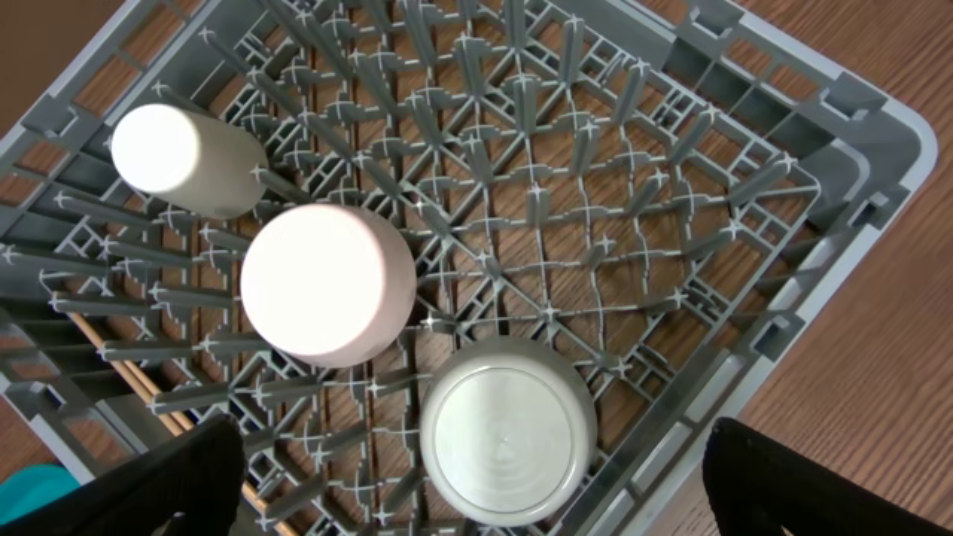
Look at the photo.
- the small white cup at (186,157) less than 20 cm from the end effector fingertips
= No
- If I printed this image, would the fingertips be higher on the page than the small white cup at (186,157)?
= No
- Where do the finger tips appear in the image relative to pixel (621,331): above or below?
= Below
